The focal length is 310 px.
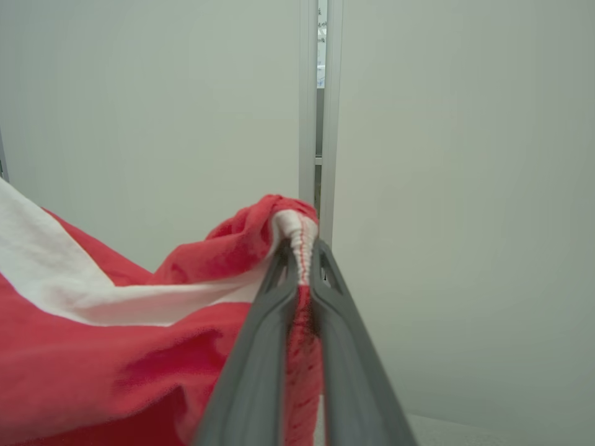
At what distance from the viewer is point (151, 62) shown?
2.313 ft

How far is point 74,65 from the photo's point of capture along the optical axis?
2.472 ft

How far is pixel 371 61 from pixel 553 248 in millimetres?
526

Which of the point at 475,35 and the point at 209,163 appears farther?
the point at 209,163

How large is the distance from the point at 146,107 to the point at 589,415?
122.7cm

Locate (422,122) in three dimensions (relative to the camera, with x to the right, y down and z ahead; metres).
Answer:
(0.255, -0.204, 0.630)

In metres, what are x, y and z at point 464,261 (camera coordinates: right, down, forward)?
(0.358, 0.083, 0.663)

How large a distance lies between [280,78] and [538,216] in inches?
23.45

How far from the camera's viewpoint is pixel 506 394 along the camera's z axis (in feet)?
2.251

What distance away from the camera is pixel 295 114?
66.4 centimetres

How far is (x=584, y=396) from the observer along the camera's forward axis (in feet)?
2.103

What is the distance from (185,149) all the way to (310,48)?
1.205 feet

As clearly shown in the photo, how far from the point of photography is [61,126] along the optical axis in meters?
0.806

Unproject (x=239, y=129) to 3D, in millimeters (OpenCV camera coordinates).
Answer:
(-132, -213, 701)

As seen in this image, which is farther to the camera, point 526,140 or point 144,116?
point 144,116

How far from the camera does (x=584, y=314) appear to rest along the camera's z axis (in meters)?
0.615

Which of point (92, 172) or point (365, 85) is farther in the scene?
point (92, 172)

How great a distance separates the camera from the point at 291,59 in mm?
639

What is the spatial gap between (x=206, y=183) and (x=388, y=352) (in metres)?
0.606

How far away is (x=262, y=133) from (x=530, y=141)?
0.539 meters

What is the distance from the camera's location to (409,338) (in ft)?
2.387
